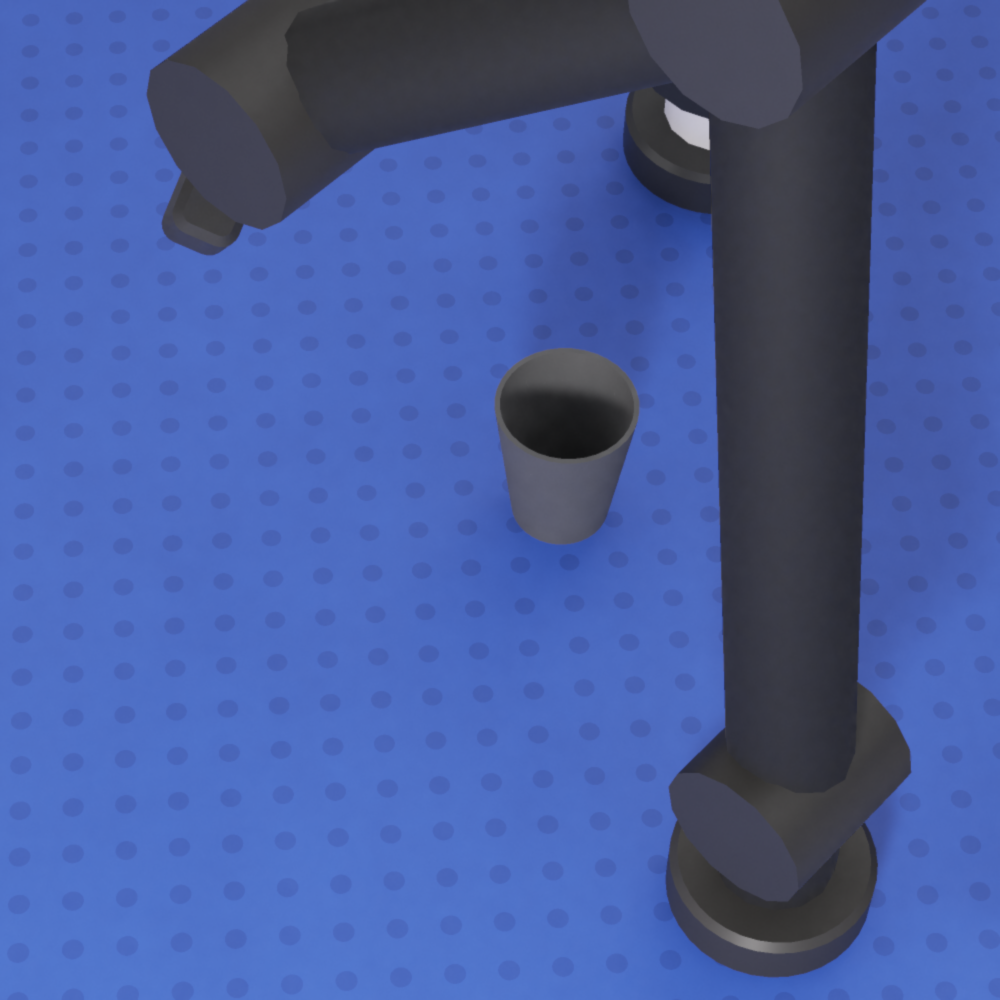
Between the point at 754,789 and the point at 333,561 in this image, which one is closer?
the point at 754,789

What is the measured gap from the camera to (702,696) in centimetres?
158.9

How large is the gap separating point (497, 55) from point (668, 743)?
1.847 feet

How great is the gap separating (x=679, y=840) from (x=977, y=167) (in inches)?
21.38

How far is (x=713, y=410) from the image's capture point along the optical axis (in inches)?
67.08

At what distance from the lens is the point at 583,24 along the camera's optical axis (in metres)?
1.07

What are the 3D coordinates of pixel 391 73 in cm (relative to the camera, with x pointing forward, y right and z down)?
(113.9, -4.3, -16.7)

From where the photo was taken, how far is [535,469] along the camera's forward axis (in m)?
1.58

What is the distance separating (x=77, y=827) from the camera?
1532mm

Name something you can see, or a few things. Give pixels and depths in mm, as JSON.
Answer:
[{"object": "cup", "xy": [564, 424], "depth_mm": 1648}]

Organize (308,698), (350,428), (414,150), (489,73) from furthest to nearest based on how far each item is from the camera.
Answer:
(414,150)
(350,428)
(308,698)
(489,73)

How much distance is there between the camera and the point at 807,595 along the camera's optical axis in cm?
127.3

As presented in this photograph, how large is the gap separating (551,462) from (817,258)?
1.514 ft

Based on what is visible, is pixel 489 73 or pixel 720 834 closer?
pixel 489 73

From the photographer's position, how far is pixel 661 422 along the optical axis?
1698mm

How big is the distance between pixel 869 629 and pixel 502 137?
0.42 meters

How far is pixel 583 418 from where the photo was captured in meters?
1.64

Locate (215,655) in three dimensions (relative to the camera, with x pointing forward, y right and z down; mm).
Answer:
(1597, -156, 85)
